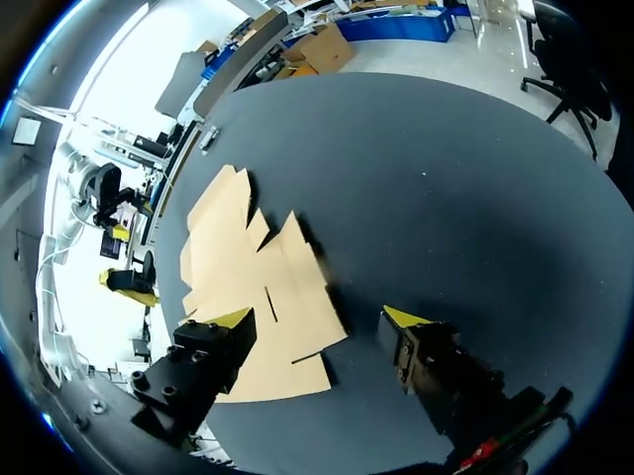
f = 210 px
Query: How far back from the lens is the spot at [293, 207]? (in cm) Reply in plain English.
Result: Its depth is about 23.9 cm.
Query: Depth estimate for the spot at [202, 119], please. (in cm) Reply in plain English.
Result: 134.5 cm.
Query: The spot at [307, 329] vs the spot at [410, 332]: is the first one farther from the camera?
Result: yes
